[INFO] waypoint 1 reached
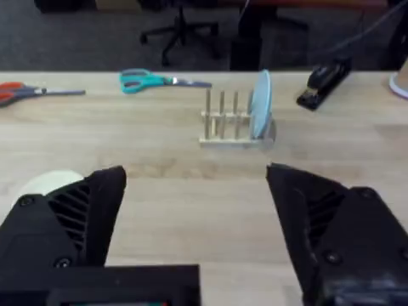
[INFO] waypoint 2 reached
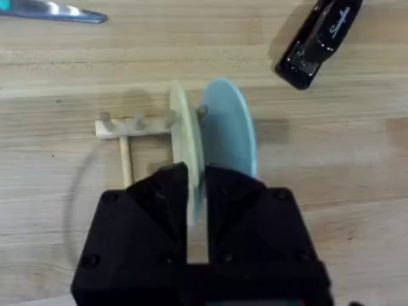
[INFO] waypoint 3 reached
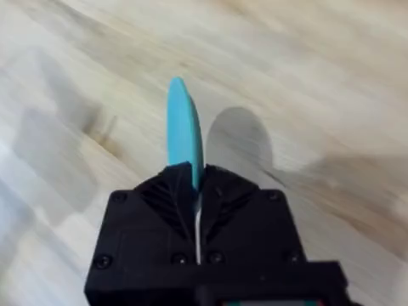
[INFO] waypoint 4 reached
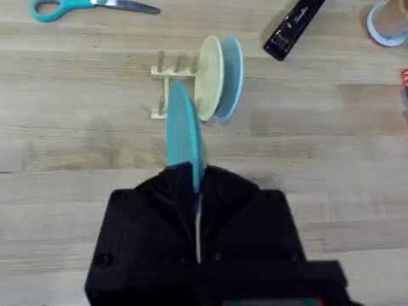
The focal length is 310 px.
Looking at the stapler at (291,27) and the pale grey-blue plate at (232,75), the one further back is the stapler.
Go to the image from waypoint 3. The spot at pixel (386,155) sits thirty-one centimetres from the camera.
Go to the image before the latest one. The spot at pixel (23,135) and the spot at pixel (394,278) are fifty centimetres apart.
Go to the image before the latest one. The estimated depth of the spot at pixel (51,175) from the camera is forty-three centimetres.
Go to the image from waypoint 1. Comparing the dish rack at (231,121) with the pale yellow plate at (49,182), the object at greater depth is the dish rack.
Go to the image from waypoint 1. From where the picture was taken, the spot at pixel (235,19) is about two hundred ninety-two centimetres away.
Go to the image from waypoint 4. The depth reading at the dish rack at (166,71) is forty-seven centimetres.
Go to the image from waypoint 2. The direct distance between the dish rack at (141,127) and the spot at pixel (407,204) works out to thirty centimetres.
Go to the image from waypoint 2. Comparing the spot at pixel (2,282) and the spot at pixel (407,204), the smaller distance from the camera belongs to the spot at pixel (2,282).
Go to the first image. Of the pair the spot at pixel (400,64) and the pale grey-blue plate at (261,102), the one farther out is the spot at pixel (400,64).
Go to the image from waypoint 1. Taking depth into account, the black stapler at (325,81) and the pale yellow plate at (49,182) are fifty-two centimetres apart.
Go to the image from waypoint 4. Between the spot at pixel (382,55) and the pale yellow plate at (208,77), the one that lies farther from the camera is the spot at pixel (382,55).
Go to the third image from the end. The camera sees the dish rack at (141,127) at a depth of twenty-nine centimetres.
